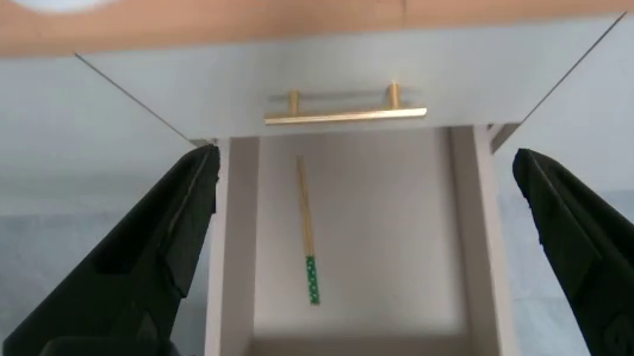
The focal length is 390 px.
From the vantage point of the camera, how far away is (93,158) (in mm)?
540

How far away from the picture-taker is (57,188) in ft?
2.300

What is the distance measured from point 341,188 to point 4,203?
2.207ft

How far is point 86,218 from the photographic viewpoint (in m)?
1.087

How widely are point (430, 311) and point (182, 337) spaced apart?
67.2 centimetres

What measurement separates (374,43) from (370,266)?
0.389 m

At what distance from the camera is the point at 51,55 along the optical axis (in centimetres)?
27.9

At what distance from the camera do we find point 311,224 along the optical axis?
0.622 meters

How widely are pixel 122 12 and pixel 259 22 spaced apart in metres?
0.095

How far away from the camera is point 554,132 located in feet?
1.583

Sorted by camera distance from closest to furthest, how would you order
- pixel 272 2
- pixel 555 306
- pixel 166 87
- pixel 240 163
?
pixel 272 2 < pixel 166 87 < pixel 240 163 < pixel 555 306

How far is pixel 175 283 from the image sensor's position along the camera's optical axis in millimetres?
94

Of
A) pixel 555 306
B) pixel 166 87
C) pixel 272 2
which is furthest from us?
pixel 555 306

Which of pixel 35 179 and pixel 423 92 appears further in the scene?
pixel 35 179

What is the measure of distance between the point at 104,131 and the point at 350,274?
382 millimetres

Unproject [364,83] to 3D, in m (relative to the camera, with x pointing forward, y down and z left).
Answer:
(0.352, -0.086, -0.043)

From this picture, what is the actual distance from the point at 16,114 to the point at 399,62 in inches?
14.76

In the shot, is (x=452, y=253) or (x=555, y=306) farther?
(x=555, y=306)

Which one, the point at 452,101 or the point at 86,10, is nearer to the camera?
the point at 86,10

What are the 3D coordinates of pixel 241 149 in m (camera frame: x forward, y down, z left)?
(0.569, -0.042, 0.108)

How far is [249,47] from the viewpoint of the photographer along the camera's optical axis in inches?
11.51

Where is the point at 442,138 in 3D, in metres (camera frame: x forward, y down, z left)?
(0.617, -0.064, -0.202)

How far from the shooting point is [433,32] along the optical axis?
28.0cm
